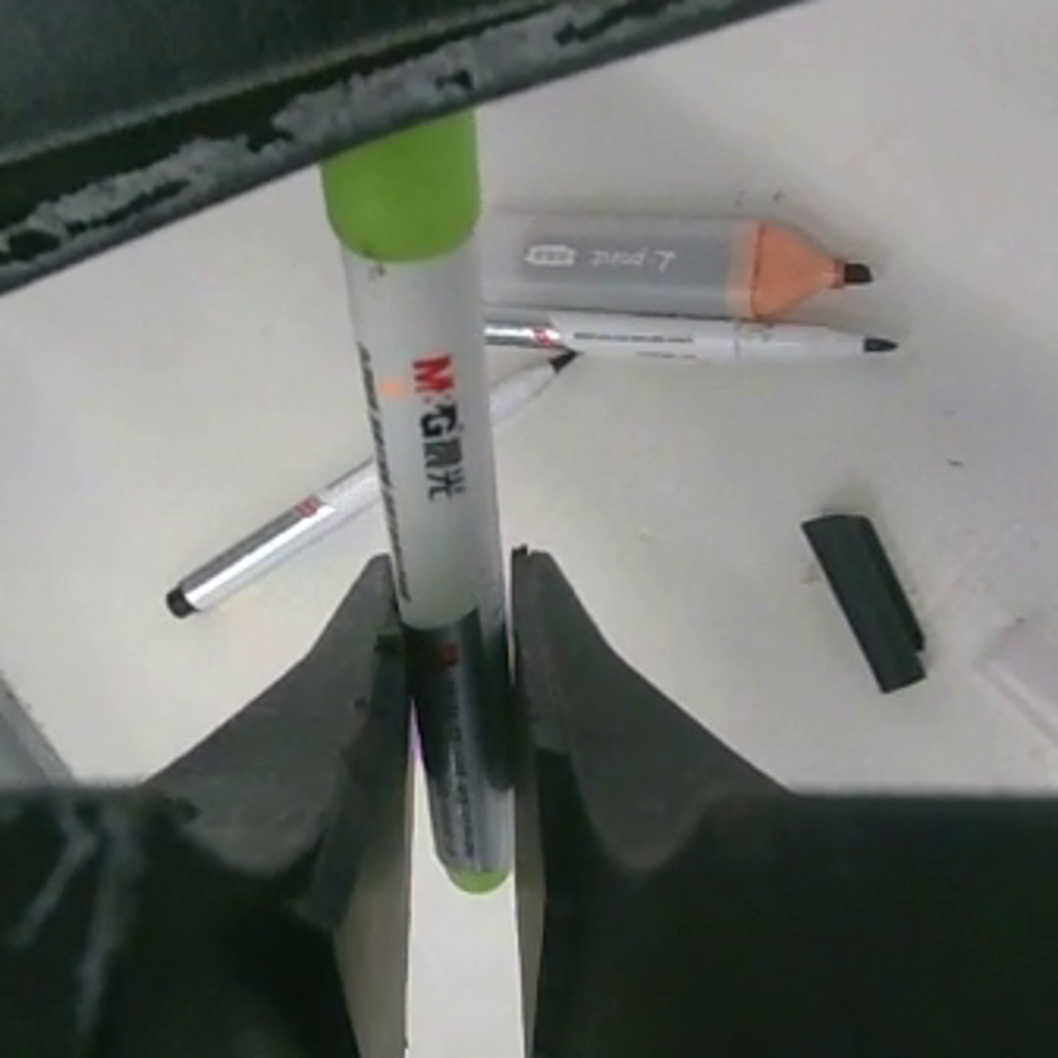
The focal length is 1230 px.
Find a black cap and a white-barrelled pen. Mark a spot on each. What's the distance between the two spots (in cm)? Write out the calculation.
Black cap: at (861, 598), depth: about 27.2 cm
White-barrelled pen: at (437, 488), depth: about 10.2 cm
Difference across the image: about 9.4 cm
Depth difference = 27.2 - 10.2 = 17.0 cm
Distance = sqrt(difference across the image^2 + depth difference^2) = sqrt(9.4^2 + 17.0^2) = 19.4 cm
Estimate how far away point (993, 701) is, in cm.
26.5
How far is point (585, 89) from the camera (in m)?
0.323
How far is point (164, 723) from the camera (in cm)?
34.8
